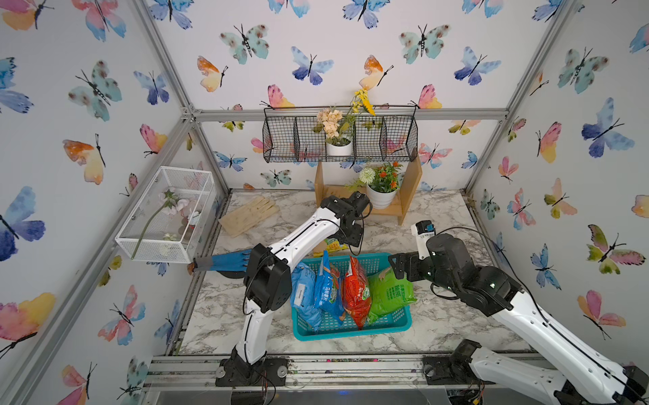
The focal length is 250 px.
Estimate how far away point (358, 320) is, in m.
0.806
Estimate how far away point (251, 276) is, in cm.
53.8
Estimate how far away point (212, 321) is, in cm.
85.6
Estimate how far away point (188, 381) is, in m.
0.751
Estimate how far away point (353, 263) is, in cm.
77.7
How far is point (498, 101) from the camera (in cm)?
93.6
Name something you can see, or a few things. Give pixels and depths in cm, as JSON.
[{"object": "pink artificial flower stem", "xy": [172, 203], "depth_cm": 76.1}]
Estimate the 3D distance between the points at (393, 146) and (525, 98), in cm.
46.9
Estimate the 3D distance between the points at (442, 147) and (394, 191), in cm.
33.0
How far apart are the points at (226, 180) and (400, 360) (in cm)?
104.4
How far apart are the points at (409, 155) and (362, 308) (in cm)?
60.0
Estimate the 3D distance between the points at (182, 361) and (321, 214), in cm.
64.9
